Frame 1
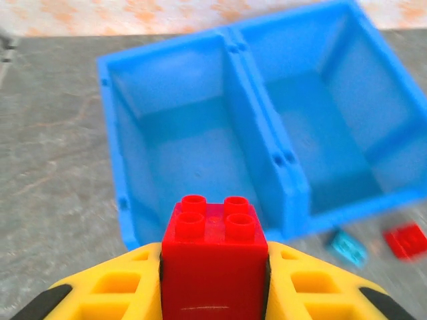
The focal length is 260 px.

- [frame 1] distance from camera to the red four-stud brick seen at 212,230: 81 millimetres
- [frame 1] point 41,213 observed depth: 341 millimetres
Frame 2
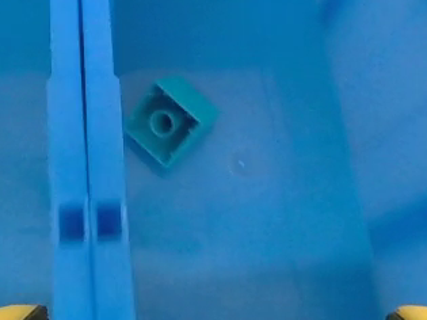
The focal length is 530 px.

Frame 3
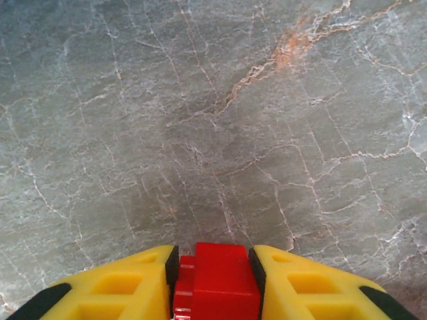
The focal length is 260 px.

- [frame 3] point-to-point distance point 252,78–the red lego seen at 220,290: 71 millimetres
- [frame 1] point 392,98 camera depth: 276 millimetres
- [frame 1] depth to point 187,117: 379 millimetres
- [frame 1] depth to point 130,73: 315 millimetres
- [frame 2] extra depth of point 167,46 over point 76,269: 150 millimetres
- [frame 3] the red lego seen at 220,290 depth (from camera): 72 millimetres
